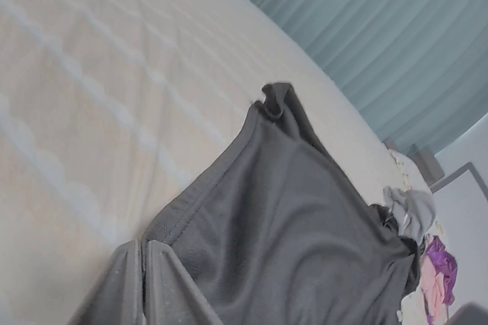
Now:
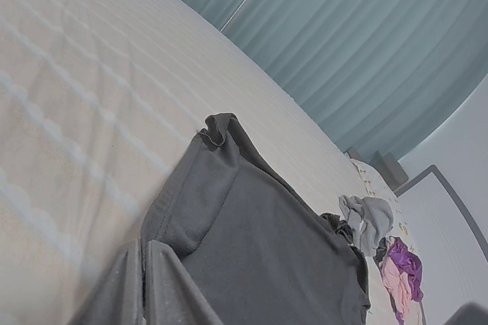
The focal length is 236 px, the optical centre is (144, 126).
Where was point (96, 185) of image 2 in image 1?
[147, 155]
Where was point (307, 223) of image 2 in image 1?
[359, 212]
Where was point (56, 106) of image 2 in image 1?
[97, 61]
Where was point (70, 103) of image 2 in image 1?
[113, 59]
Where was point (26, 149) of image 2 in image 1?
[61, 107]
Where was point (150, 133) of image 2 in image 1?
[204, 99]
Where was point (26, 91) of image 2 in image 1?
[61, 44]
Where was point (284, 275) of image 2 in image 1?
[343, 270]
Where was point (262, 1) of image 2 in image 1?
out of view
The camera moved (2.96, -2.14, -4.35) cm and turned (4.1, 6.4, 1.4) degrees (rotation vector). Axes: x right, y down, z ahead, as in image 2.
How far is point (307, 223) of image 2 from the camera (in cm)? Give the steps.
In image 1: (359, 212)
Lens distortion: too large to triangulate
Depth by eye ~ 36.7 cm
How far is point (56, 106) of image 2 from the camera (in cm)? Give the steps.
In image 1: (97, 61)
Lens distortion: small
Corrected for the turn = (97, 61) rotated by (-4.1, -6.4, -1.4) degrees = (68, 79)
Parallax in y = 79 - 106 = -27 px
Pixels from centre = 79 - 126 = -47 px
Depth = (focal length * move down - pixels from centre * move ahead) / parallax = (236 * (-2.14) - (-47) * (-4.35)) / (-27) = (-505.04 - 204.45) / (-27) = -709.49 / (-27) = 26.3 cm
